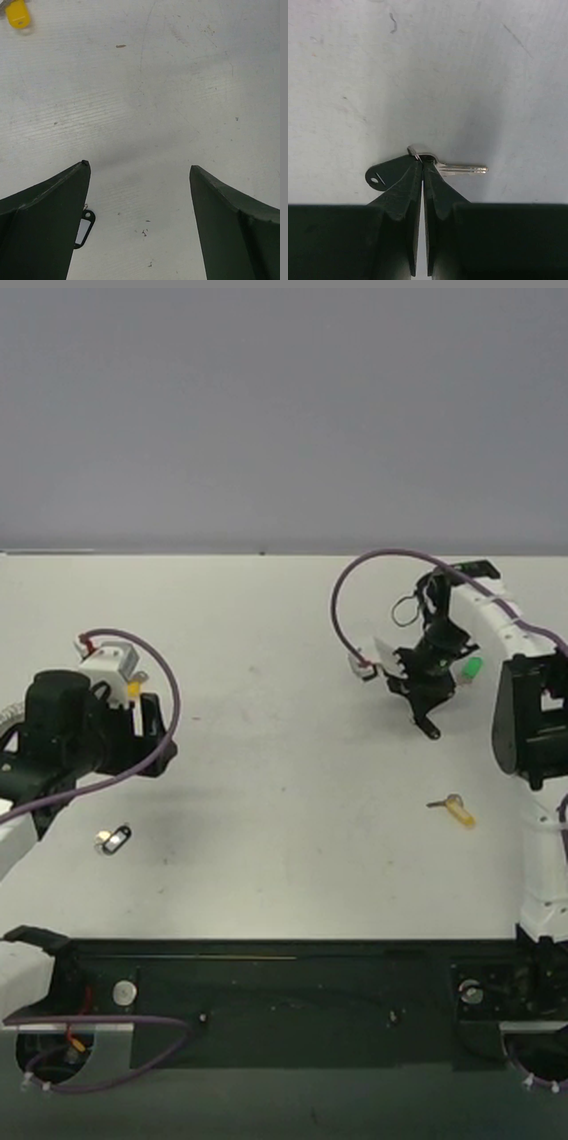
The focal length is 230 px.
Quick one: depth of the yellow key at (x=18, y=13)?
Options: 536 mm | 2456 mm | 250 mm | 1147 mm
250 mm
I want to know how far the spot at pixel (x=158, y=118) is from the camera.
Options: 68 mm | 32 mm | 142 mm | 296 mm
296 mm
What's the camera depth reading for the spot at pixel (x=159, y=156)?
Options: 296 mm | 139 mm
296 mm
Find the distance between the spot at pixel (x=167, y=128) and the camera.
Options: 200 mm | 298 mm
298 mm
need distance the yellow key at (x=18, y=13) to the spot at pixel (x=185, y=30)
Options: 696 mm | 373 mm | 200 mm | 107 mm
200 mm
Depth estimate for the spot at pixel (x=263, y=140), please.
Options: 637 mm | 328 mm
328 mm
